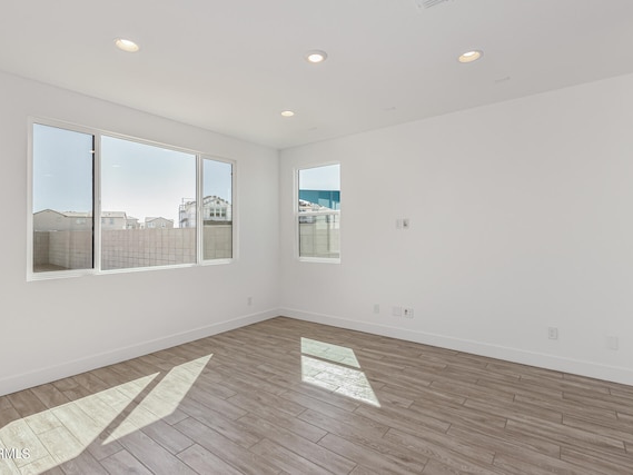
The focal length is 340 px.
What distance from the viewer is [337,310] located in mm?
4967

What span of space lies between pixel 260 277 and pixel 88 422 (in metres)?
3.12

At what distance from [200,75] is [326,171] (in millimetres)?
2577

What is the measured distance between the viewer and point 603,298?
125 inches

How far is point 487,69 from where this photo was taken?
2.91 meters

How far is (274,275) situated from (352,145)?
7.85 feet

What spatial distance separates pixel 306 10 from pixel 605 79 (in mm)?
2872

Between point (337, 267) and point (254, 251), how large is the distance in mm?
1314

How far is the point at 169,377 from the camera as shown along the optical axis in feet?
10.3

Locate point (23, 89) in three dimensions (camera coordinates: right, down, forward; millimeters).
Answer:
(-2581, -1305, 2919)

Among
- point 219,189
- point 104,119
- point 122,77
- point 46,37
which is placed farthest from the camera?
point 219,189

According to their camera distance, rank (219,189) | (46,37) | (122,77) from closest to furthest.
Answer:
1. (46,37)
2. (122,77)
3. (219,189)

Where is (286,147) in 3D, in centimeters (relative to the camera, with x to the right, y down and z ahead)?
(-49, -146, 547)

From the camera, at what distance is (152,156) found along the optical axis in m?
4.02

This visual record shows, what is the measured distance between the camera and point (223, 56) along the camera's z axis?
8.57 feet

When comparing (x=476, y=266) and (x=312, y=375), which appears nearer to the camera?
(x=312, y=375)

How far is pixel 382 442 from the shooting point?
2.18 meters

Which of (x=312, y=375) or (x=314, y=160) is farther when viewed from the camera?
(x=314, y=160)

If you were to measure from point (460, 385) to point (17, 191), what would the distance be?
4.23 metres

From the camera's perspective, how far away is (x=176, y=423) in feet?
7.81

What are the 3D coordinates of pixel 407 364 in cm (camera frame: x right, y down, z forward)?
(93, 130, 351)

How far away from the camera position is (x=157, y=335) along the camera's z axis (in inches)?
154

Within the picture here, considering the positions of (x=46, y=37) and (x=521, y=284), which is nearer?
(x=46, y=37)
